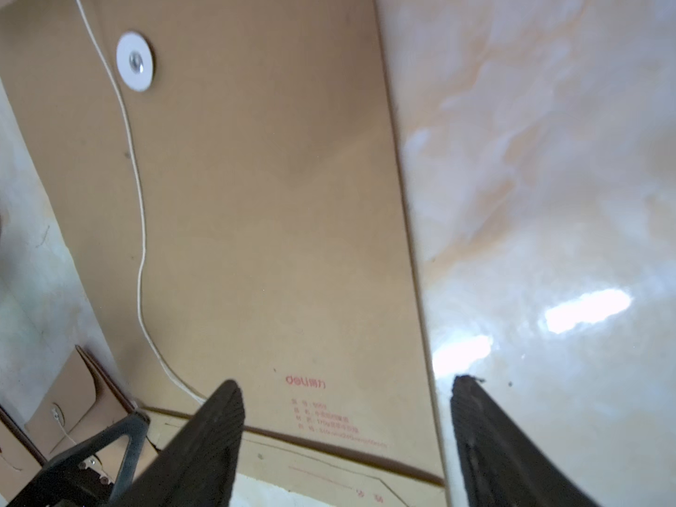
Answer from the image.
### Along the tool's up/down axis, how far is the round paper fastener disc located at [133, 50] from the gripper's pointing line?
up by 0.087 m

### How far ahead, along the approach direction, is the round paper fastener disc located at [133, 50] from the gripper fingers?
0.106 m

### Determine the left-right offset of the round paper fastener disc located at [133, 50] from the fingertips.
left by 0.104 m

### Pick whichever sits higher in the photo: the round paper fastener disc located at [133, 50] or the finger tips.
the round paper fastener disc located at [133, 50]

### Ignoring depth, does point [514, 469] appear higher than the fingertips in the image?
no

